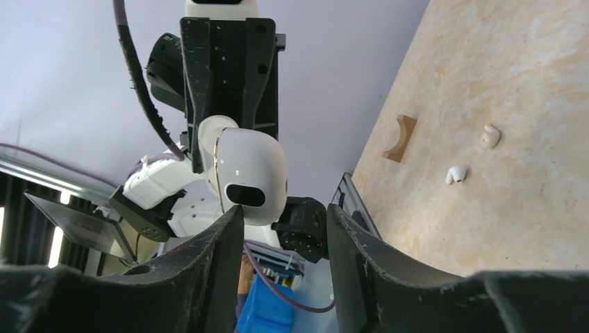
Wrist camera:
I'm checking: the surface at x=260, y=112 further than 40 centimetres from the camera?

No

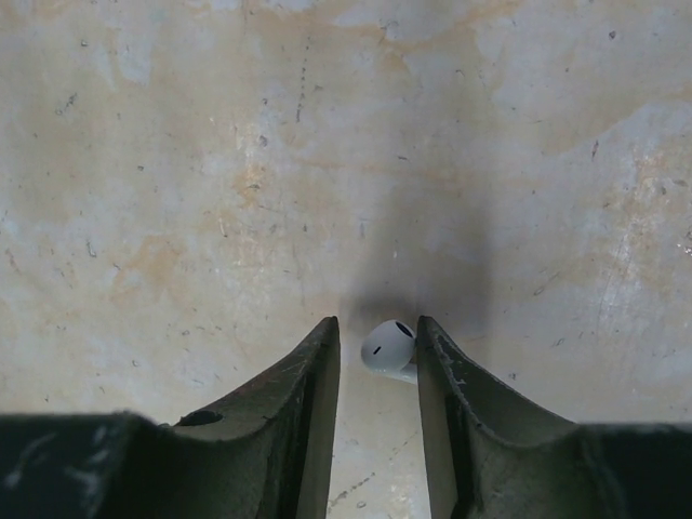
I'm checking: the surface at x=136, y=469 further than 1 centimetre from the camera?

Yes

